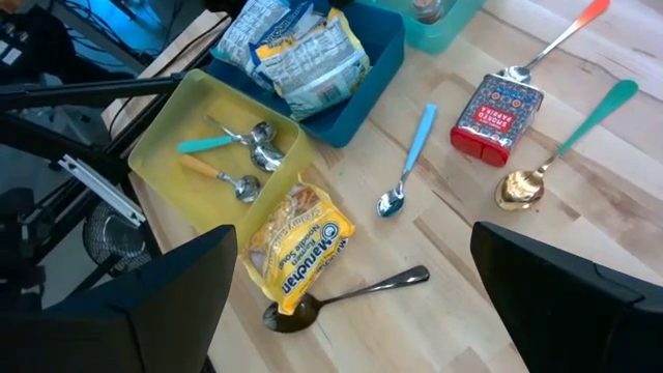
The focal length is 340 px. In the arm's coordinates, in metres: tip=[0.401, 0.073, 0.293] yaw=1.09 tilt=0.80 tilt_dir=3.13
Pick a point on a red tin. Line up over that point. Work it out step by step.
Red tin: pixel (497, 116)
Spot straight below the gripper: (456, 283)
Gap right in the picture ≈ 0.065 m
Gap up in the picture ≈ 0.168 m
Picture right, in the arm's axes = (cos(yaw), sin(yaw)) = (cos(1.09), sin(1.09)) = (0.462, 0.887)
Picture up, in the arm's axes = (-sin(yaw), cos(yaw)) = (-0.887, 0.462)
Move = gap right · picture right + gap up · picture up = 0.065 · (0.462, 0.887) + 0.168 · (-0.887, 0.462) = (-0.119, 0.135) m
Goal = tip + move = (0.401, 0.073) + (-0.119, 0.135) = (0.282, 0.208) m
Distance to move = √((-0.119)² + 0.135²) = 0.180 m
Lined up before the move (within 0.02 m)? 0.180 ≥ 0.02, so no
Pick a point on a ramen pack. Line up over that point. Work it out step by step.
Ramen pack: pixel (301, 249)
Spot straight below the gripper: (456, 283)
Gap right in the picture ≈ -0.161 m
Gap up in the picture ≈ 0.039 m
Picture right, in the arm's axes = (cos(yaw), sin(yaw)) = (cos(1.09), sin(1.09)) = (0.462, 0.887)
Picture up, in the arm's axes = (-sin(yaw), cos(yaw)) = (-0.887, 0.462)
Move = gap right · picture right + gap up · picture up = -0.161 · (0.462, 0.887) + 0.039 · (-0.887, 0.462) = (-0.109, -0.125) m
Goal = tip + move = (0.401, 0.073) + (-0.109, -0.125) = (0.292, -0.052) m
Distance to move = √((-0.109)² + (-0.125)²) = 0.166 m
Lined up before the move (within 0.02 m)? 0.166 ≥ 0.02, so no
